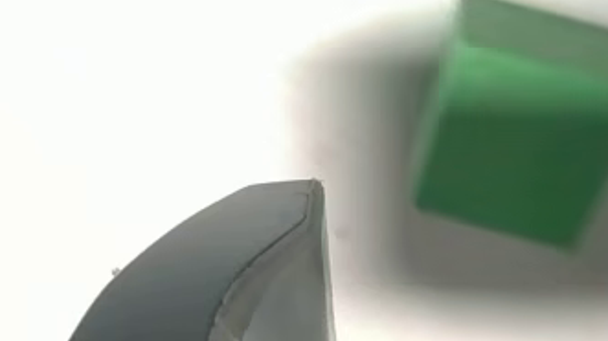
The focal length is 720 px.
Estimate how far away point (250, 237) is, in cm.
10.1
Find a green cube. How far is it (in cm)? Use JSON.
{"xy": [539, 105], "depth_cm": 14.4}
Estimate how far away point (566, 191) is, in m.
0.15
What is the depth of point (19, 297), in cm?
25.8
